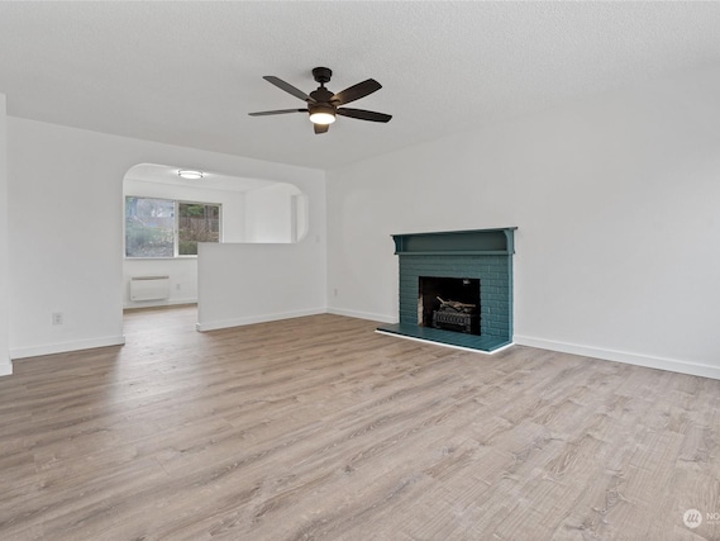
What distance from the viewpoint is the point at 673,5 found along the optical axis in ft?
7.11

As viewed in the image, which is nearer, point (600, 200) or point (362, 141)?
point (600, 200)

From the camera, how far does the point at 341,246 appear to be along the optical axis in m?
6.38

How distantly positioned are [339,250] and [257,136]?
2.39 m

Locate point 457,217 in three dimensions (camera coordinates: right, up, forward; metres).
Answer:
(1.21, 0.66, 4.69)

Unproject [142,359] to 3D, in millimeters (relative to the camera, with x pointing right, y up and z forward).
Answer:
(-2141, -874, 3837)

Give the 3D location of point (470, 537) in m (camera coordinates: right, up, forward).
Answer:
(0.40, -0.96, 1.36)

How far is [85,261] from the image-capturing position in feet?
14.2

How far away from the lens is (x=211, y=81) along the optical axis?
10.3 ft

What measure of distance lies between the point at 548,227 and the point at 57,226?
5155mm

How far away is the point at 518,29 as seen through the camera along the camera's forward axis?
7.88 feet

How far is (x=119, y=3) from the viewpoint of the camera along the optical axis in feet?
7.14

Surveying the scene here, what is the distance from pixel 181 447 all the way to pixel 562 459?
195 centimetres

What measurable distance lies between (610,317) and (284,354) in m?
3.15

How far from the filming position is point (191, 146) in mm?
4983

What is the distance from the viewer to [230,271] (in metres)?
5.63

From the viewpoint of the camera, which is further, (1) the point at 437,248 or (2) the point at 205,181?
(2) the point at 205,181

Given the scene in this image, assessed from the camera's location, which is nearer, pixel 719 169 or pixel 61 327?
pixel 719 169

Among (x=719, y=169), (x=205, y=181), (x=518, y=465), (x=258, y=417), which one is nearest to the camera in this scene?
(x=518, y=465)

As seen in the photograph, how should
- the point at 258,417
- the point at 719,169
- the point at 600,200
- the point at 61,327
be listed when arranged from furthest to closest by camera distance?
the point at 61,327, the point at 600,200, the point at 719,169, the point at 258,417

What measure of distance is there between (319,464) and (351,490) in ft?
0.88

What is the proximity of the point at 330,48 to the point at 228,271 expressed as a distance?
3757 mm

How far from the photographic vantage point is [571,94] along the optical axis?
3424mm
